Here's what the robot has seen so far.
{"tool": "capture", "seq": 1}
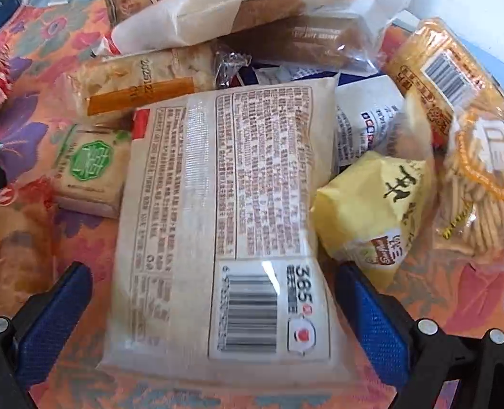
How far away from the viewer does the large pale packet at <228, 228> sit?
4.1 inches.
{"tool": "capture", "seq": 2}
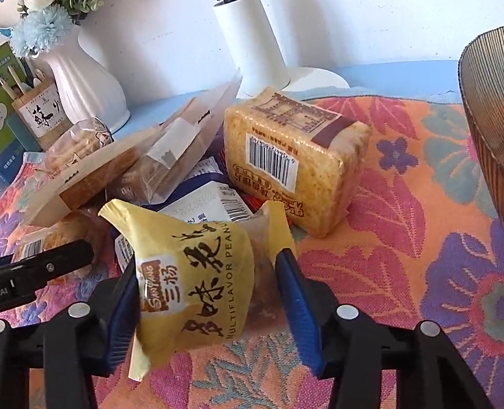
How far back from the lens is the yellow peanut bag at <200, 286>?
3.9 inches.
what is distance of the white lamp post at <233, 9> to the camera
8.7 inches.
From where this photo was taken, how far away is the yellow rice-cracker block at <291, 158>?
5.6 inches.
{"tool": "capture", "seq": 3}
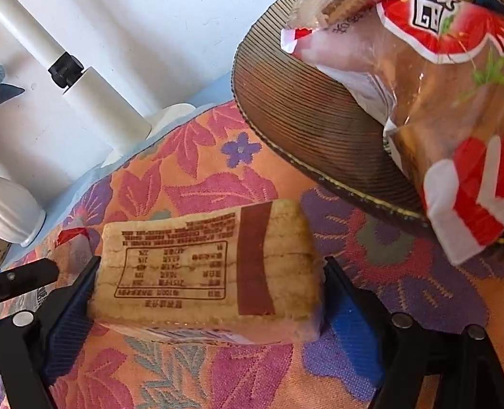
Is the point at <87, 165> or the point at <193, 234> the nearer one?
The point at <193, 234>.
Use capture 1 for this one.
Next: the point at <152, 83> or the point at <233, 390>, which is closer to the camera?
The point at <233, 390>.
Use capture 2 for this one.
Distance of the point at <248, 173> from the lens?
6.8 inches.
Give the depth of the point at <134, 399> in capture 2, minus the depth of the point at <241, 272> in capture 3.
1.2 inches.
